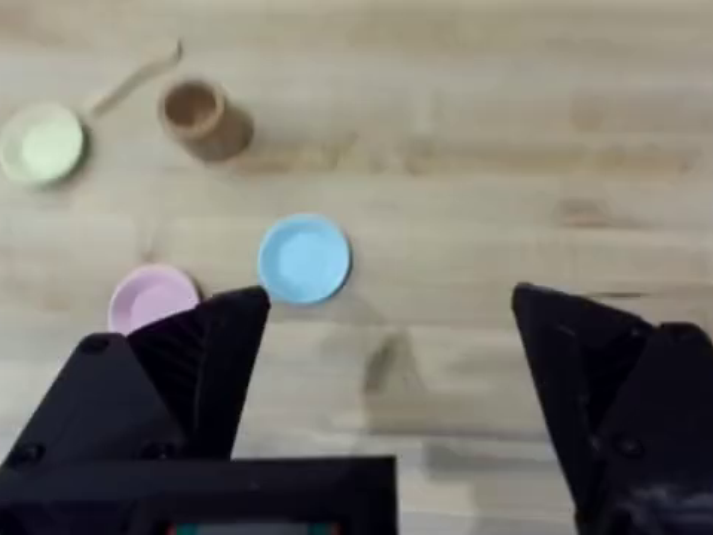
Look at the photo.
What is the distance between pixel (303, 341) and the round pink plate at (153, 297), measured point to point?
[A] 223 millimetres
[B] 136 millimetres
[B] 136 millimetres

What distance is the round pink plate at (153, 297) from the camera at?
[A] 478 millimetres
[B] 990 millimetres
[A] 478 millimetres

How far into the scene is pixel (110, 259), counting from the camera?
[A] 1091 millimetres
[B] 2398 millimetres
[C] 226 millimetres
[D] 497 millimetres
[D] 497 millimetres

Need depth of pixel (639, 179) from the camera.
[A] 458 millimetres
[B] 658 millimetres
[C] 945 millimetres
[A] 458 millimetres

please estimate depth for pixel (303, 341)
[A] 292 millimetres
[B] 730 millimetres
[C] 462 millimetres
[C] 462 millimetres

Judging from the image, how far is pixel (95, 110) from pixel (489, 297)?
[A] 410 millimetres
[B] 798 millimetres
[A] 410 millimetres

